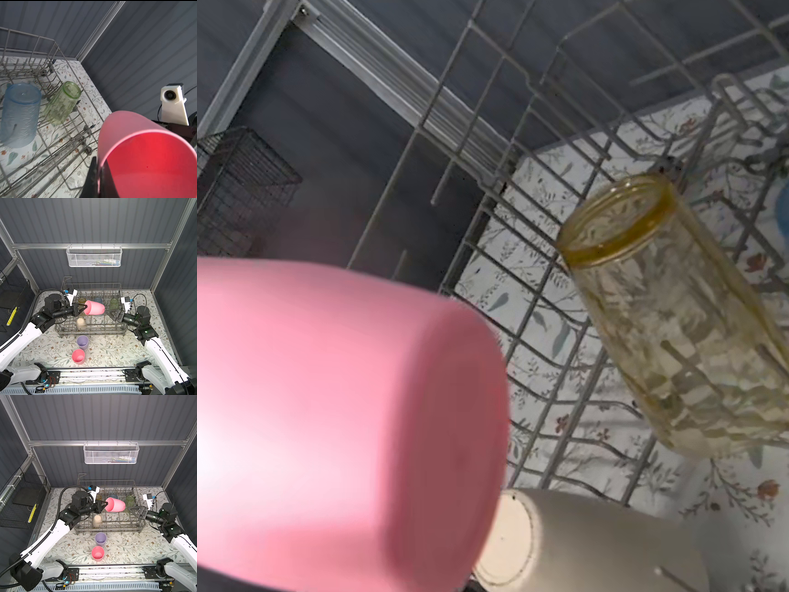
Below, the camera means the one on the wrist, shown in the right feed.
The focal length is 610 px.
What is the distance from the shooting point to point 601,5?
0.69m

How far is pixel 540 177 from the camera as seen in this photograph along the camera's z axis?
847 mm

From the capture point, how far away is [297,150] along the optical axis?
0.80 m

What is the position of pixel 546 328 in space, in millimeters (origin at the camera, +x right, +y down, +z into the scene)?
(45, 32, 672)

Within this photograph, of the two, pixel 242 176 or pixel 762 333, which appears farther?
pixel 242 176

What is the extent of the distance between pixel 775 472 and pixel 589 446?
0.453ft

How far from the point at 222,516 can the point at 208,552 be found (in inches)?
0.53

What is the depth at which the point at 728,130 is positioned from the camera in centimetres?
64.3

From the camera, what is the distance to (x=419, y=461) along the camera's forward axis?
0.12 m

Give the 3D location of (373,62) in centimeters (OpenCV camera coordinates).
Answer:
(-16.6, -29.3, 85.4)

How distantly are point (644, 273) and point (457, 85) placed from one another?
605 millimetres

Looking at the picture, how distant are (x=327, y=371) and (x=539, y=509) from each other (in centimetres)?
23.5

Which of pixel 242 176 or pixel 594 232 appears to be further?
pixel 242 176

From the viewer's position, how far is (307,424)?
0.11 metres

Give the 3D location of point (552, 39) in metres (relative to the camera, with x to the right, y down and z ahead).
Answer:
(0.049, -0.255, 0.752)

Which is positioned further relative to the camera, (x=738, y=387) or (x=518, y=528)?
(x=738, y=387)

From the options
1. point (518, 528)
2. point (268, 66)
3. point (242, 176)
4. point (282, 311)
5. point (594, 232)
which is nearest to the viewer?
point (282, 311)

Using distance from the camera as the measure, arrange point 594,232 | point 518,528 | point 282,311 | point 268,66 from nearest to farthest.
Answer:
1. point 282,311
2. point 518,528
3. point 594,232
4. point 268,66

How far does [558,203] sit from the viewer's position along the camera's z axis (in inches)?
30.73

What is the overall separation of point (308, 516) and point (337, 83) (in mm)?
815

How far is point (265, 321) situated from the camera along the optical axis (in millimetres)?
120

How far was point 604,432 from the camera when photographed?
534 millimetres

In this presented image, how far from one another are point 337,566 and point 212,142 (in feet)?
2.38
